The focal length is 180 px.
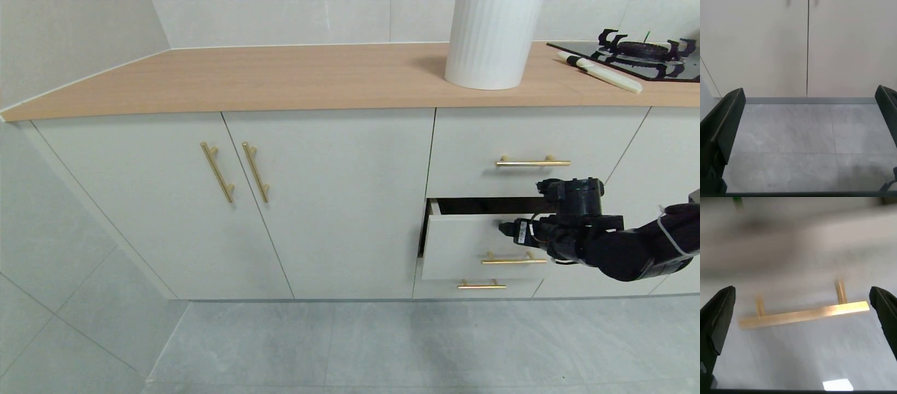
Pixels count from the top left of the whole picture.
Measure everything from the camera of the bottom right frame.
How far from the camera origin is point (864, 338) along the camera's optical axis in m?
0.652

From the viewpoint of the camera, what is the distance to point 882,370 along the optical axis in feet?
2.075

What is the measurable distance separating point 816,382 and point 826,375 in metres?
0.041

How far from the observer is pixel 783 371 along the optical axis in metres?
0.635

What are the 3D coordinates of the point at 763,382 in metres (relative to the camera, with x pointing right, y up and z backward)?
(-0.124, -0.305, -0.617)

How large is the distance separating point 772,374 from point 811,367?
0.142 m

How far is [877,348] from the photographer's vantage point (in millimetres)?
644

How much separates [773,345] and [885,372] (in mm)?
403

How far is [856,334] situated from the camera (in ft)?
2.143

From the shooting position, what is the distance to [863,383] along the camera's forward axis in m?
0.619

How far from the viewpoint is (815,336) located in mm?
650

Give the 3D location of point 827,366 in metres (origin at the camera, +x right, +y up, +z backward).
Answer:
(0.104, -0.255, -0.641)

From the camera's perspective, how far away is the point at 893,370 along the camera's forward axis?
63.1cm

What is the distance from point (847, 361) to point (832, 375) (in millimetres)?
70

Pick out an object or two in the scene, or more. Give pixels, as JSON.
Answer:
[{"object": "gold handle", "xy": [804, 313]}]
